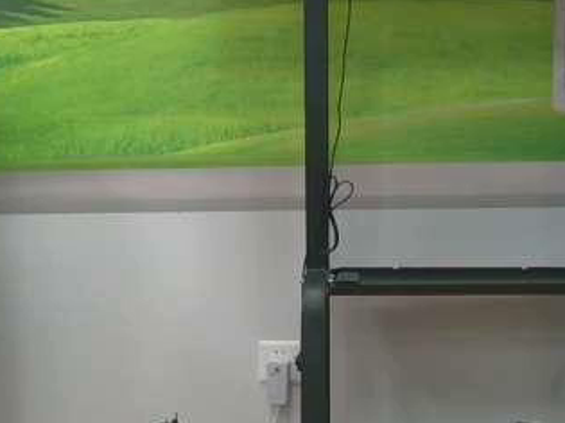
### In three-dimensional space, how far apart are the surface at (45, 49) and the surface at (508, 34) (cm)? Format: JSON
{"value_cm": 87.9}

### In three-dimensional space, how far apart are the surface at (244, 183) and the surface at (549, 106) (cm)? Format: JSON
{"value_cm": 58.3}

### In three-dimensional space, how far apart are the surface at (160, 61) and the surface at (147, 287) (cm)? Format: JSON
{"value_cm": 43.9}

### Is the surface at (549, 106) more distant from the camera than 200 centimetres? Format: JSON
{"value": false}

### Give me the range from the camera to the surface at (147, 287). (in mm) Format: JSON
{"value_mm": 1399}

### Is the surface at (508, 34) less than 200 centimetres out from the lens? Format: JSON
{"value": true}

